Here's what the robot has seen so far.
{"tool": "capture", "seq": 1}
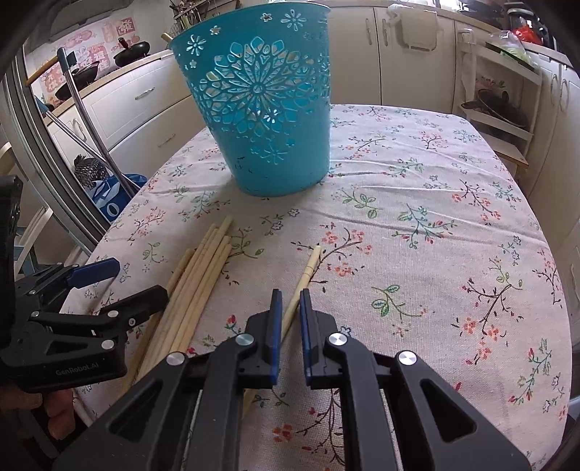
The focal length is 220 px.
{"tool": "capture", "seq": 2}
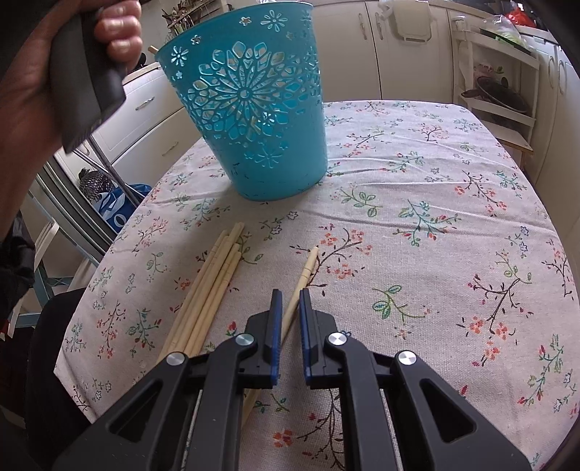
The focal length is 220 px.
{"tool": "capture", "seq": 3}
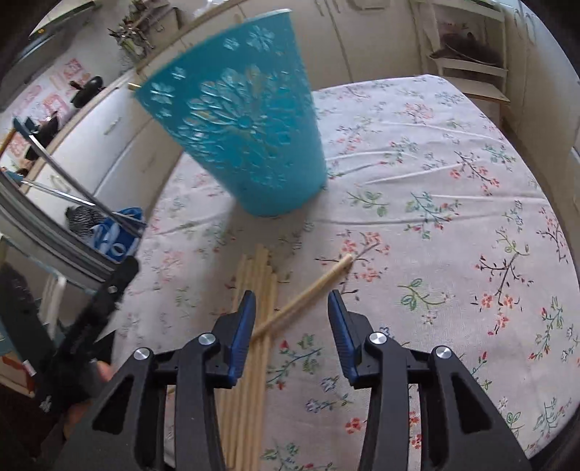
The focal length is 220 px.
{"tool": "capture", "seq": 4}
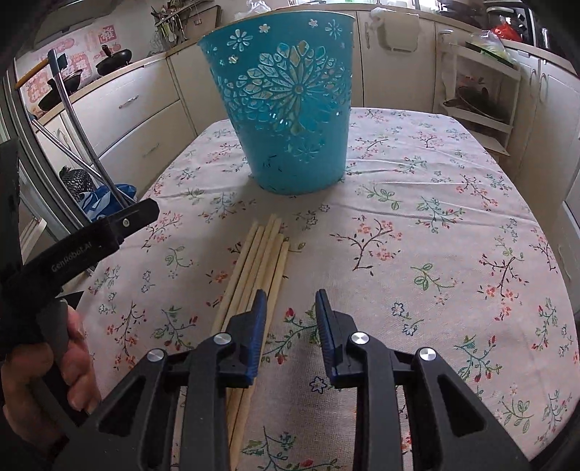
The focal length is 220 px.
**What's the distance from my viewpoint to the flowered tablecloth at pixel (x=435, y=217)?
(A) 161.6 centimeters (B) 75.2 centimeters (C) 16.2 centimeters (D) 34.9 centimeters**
C

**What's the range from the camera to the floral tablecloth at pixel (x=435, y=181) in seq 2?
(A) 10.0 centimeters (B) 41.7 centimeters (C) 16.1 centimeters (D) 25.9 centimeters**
C

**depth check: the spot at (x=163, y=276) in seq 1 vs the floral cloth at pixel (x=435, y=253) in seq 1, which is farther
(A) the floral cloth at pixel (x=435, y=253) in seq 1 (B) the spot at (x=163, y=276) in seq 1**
B

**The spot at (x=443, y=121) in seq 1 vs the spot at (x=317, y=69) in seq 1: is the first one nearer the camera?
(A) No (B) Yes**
A

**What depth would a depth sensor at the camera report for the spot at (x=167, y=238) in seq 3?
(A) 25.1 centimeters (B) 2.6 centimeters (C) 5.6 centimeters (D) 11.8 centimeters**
A

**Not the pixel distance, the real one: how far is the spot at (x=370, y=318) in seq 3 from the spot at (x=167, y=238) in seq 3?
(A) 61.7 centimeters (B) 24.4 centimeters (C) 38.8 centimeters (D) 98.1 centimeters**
B

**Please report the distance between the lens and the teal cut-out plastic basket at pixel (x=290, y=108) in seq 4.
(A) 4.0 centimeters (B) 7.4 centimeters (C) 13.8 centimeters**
C

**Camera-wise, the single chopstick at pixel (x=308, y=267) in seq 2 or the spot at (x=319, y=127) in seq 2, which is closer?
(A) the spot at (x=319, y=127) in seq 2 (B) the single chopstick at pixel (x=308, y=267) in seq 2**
B

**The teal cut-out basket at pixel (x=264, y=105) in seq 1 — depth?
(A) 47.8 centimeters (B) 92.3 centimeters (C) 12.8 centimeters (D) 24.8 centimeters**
C

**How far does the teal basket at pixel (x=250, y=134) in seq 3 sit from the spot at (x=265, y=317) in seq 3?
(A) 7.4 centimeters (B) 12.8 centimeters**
B

